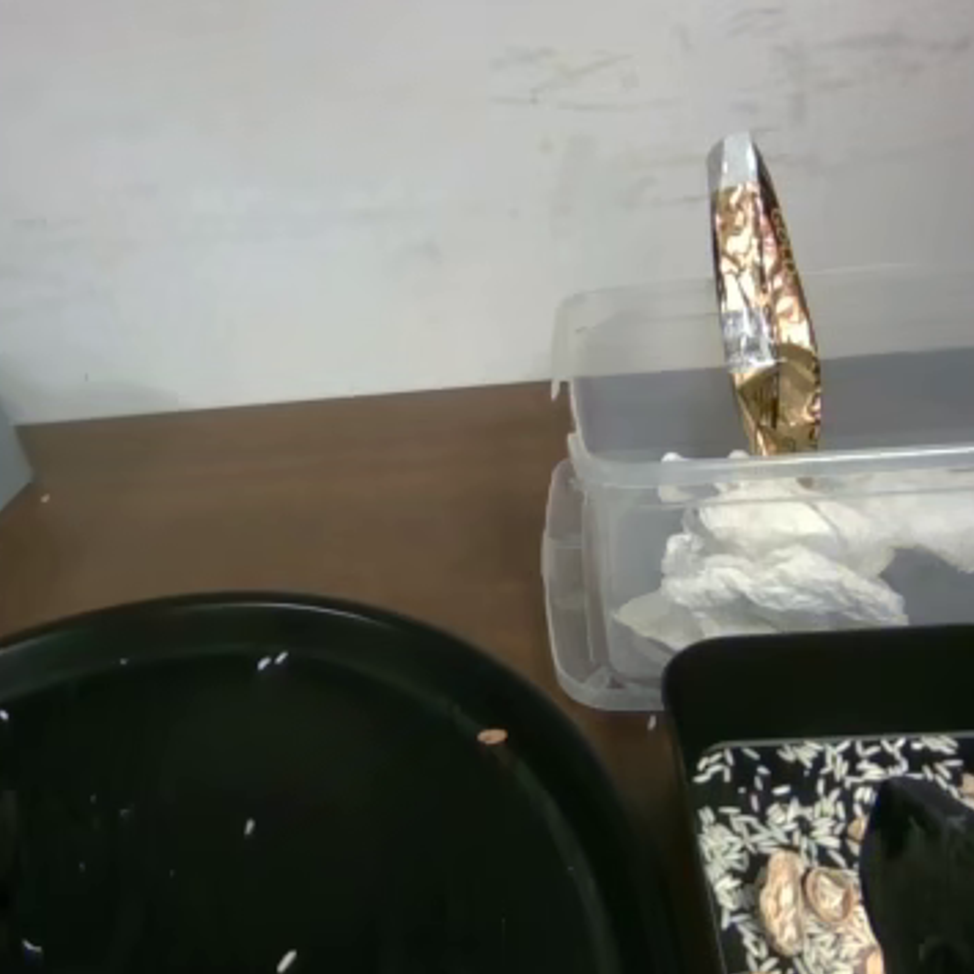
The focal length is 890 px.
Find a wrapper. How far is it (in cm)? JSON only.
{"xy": [766, 330], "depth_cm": 40.8}
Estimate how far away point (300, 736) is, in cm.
34.3
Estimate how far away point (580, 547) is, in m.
0.424
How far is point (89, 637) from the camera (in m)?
0.401
